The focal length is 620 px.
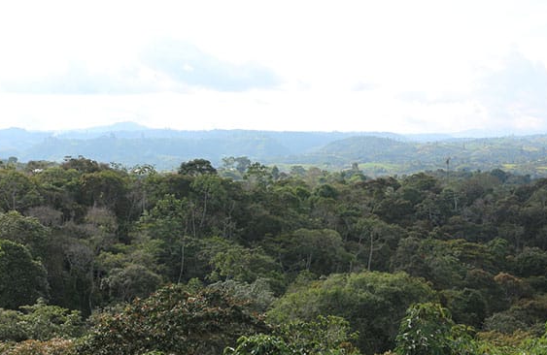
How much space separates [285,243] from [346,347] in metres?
25.4

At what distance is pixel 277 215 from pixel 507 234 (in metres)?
18.5

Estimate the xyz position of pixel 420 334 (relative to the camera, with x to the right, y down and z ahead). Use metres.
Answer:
(2.14, 2.29, 8.97)

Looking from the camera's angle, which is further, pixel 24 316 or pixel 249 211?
pixel 249 211

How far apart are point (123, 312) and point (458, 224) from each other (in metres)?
38.6

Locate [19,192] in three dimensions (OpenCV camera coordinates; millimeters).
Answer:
(-14226, 868, 35099)

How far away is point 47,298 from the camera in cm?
2723

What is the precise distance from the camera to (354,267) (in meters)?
38.1

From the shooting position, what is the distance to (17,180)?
116 feet

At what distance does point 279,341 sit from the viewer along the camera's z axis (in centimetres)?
909

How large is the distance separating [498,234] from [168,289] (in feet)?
127

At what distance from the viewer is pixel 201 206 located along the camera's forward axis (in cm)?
4016

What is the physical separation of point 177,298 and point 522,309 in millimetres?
21264

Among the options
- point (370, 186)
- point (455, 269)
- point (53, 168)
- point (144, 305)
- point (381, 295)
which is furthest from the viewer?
point (370, 186)

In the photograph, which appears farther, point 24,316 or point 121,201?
point 121,201

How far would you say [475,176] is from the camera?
7719cm

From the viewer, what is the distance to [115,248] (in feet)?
106

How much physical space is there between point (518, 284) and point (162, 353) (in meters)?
27.6

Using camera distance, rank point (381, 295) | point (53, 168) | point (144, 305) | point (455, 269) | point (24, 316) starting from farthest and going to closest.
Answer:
point (53, 168) > point (455, 269) > point (381, 295) > point (24, 316) > point (144, 305)

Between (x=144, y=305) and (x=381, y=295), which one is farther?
(x=381, y=295)

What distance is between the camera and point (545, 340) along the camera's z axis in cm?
1067

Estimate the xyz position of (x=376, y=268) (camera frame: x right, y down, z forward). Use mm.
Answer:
(6530, 5775, 39095)

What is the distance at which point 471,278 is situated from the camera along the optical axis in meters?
34.6
